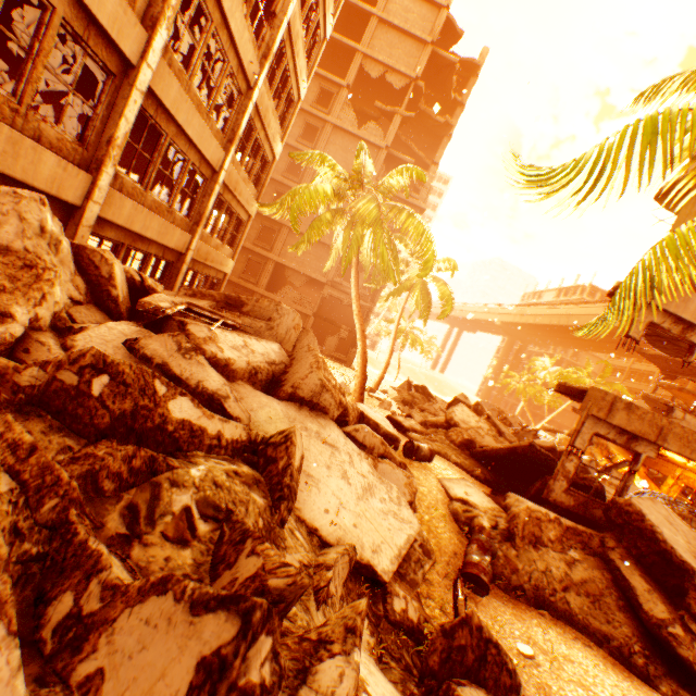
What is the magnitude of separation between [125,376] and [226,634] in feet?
8.48

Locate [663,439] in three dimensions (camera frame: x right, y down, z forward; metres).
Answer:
(7.81, 2.27, 8.60)

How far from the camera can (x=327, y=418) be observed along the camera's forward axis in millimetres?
7410

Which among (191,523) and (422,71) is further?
(422,71)

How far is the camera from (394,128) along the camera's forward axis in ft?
97.1

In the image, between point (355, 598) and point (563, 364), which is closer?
point (355, 598)

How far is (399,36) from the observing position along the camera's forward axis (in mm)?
29297

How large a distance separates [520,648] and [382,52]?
125 ft

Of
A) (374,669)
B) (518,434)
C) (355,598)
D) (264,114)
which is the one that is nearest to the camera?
(374,669)

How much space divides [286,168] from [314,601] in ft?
106

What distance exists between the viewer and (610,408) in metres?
8.48

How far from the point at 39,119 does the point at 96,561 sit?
7.24 meters

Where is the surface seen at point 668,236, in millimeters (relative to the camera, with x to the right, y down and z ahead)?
(3893, -1355, 4230)

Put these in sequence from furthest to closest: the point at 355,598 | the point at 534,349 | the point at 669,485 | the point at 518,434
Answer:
1. the point at 534,349
2. the point at 669,485
3. the point at 518,434
4. the point at 355,598

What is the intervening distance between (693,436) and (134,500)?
38.9ft

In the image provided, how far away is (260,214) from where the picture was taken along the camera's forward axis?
30.0 meters

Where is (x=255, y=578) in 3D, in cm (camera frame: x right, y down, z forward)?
(-56, 139, 211)

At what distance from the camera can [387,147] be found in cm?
2992

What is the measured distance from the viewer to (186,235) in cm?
1166

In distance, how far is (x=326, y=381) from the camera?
24.3 feet

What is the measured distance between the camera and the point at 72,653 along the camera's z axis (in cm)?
188

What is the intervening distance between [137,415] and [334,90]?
34.2 meters
